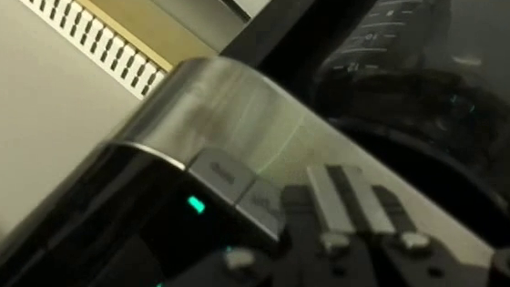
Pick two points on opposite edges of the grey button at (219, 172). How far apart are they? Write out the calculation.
Real span ≈ 1.6 cm
Opposite edges: (197, 156), (245, 190)
Apparent span = √((245 - 197)² + (190 - 156)²) = 59 px
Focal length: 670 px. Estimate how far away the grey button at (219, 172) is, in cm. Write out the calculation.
Depth = focal length · real span / apparent span = 670 · 1.6 / 59 = 18.2 cm
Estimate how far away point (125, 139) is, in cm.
18.6
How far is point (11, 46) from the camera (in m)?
0.626
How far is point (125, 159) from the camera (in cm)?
17.9
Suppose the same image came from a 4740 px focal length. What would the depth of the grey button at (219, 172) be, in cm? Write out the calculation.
Depth = focal length · real span / apparent span = 4740 · 1.6 / 59 = 128.5 cm
